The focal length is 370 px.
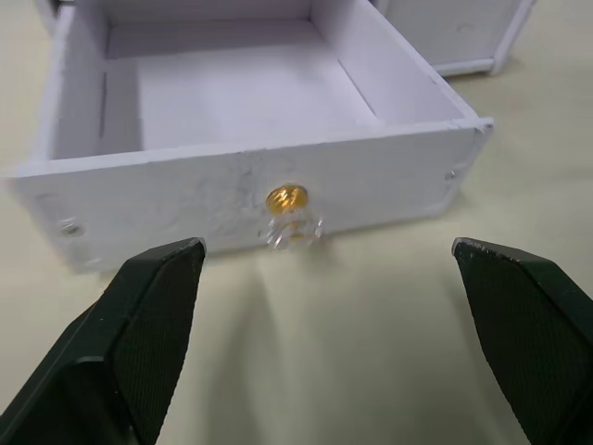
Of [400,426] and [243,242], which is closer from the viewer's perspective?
[400,426]

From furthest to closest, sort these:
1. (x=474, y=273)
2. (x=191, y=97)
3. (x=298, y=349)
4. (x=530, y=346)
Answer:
(x=191, y=97), (x=298, y=349), (x=474, y=273), (x=530, y=346)

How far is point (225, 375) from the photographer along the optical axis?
0.377 feet

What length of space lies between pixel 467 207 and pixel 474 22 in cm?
14.1

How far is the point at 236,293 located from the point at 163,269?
0.064m

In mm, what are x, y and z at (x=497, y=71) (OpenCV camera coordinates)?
(147, -109, 264)

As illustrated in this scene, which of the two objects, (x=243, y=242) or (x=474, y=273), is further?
(x=243, y=242)

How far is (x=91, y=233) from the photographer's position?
0.116 metres

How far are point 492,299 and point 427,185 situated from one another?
0.072 metres

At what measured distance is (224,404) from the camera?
4.29 inches

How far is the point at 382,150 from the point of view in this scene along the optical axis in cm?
12.2

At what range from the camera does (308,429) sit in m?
0.106

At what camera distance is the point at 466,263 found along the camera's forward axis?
3.75 inches

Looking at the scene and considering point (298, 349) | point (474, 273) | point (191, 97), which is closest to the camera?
point (474, 273)

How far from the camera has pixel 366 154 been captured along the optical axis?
0.396ft

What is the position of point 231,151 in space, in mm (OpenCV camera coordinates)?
(-19, -20, 106)

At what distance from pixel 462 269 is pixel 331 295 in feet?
0.170

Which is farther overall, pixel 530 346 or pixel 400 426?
pixel 400 426

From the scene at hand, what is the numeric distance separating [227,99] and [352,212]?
0.329ft

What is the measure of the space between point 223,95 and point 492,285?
16.7 cm

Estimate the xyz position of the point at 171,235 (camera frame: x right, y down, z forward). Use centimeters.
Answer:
(-4.3, 0.5, 12.7)

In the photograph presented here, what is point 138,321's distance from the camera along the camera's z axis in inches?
2.40

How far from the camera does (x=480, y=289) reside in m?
0.088
